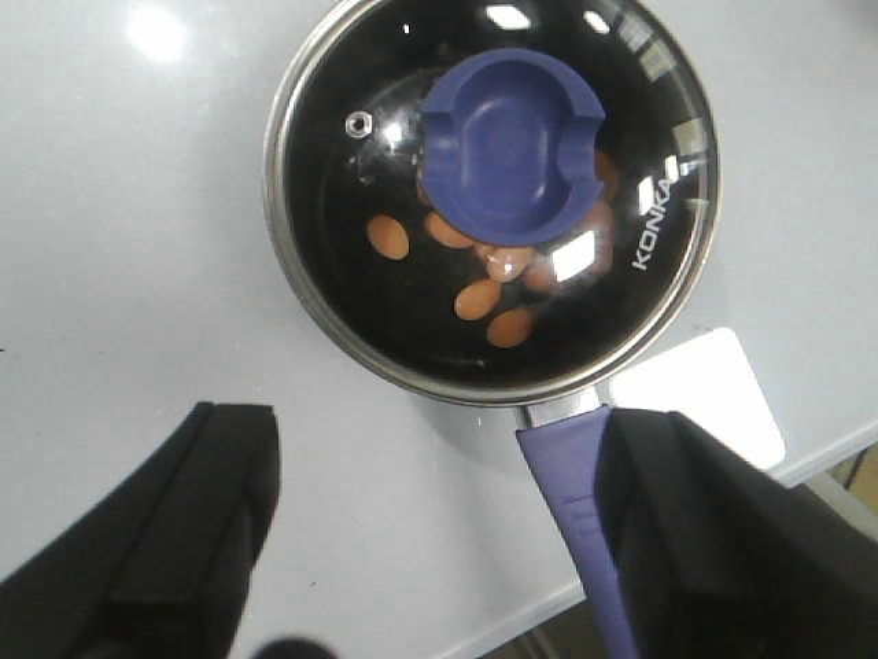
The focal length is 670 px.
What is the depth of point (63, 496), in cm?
32.9
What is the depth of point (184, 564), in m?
0.075
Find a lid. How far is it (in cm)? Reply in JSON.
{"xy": [489, 309], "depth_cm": 33.6}
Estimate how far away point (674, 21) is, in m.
0.356
